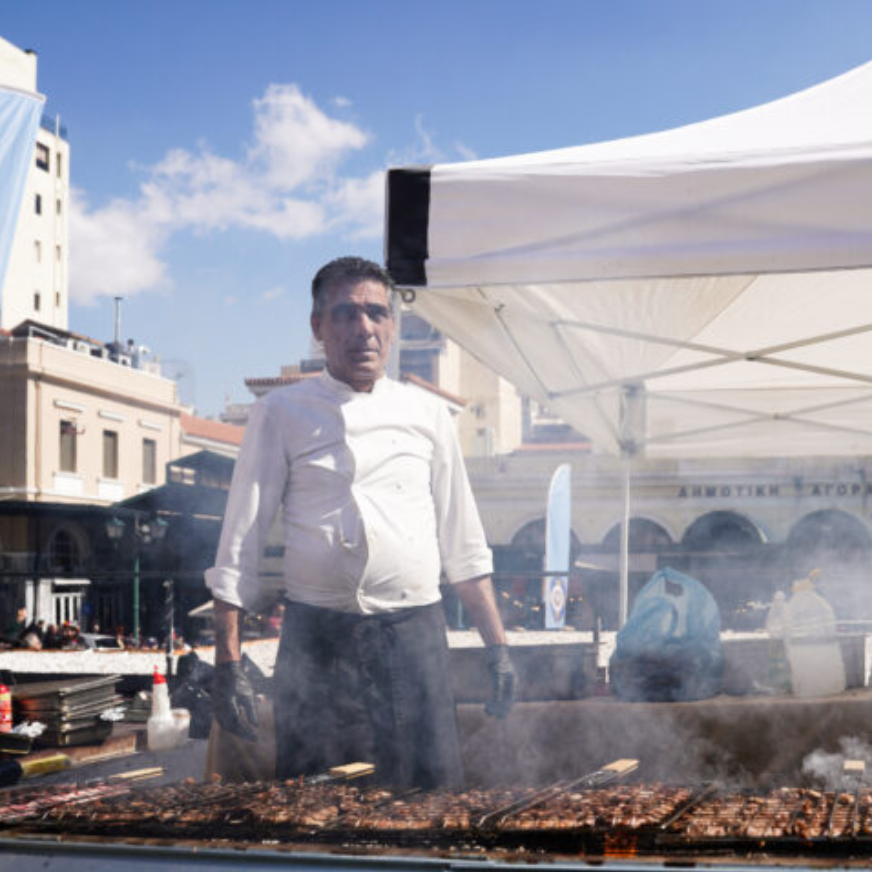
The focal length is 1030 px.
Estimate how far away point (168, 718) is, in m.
3.826
